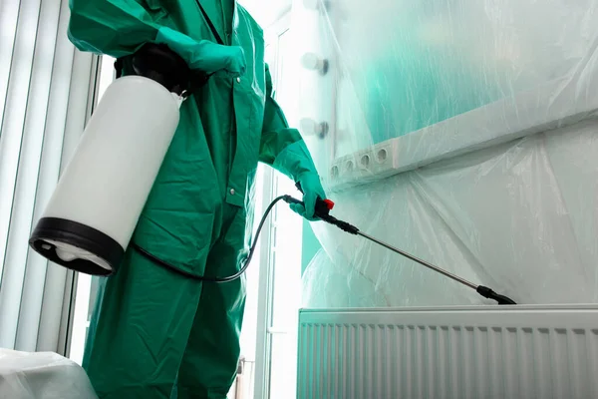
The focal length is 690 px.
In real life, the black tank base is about 0.6 feet long.
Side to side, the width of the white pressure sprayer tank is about 0.6 feet.
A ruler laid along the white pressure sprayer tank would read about 1.6 feet.
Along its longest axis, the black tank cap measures 0.5 feet.
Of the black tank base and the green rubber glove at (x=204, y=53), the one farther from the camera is the green rubber glove.
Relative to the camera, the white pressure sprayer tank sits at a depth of 4.6 feet.
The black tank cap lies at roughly 5.0 feet from the camera.
